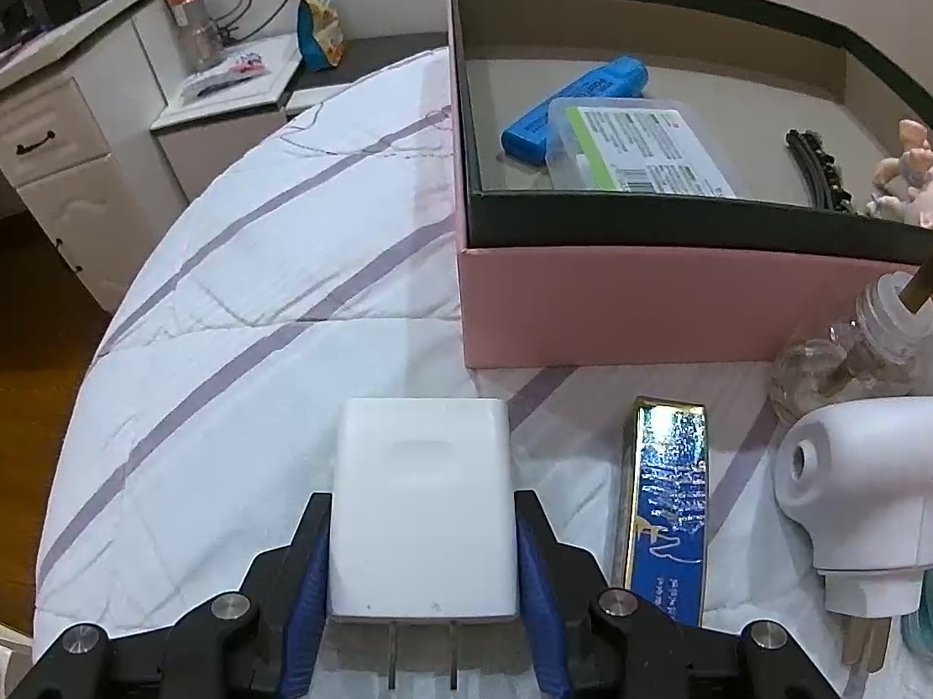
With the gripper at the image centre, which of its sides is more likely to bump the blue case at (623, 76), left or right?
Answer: Right.
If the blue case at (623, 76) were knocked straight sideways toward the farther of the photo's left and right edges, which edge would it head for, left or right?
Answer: Left.
